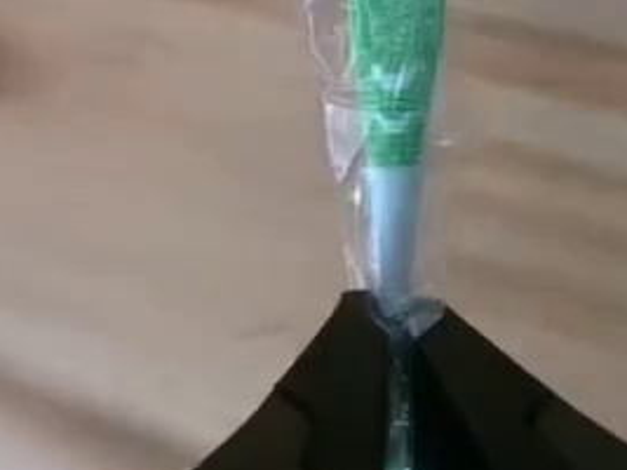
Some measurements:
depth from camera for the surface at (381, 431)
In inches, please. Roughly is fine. about 3 in
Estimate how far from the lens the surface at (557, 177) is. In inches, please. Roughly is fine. about 5 in
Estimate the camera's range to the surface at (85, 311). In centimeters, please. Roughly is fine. about 16 cm
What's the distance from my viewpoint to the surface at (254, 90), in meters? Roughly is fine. about 0.14 m
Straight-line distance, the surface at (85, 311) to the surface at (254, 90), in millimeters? about 59 mm
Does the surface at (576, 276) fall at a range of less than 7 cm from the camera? no
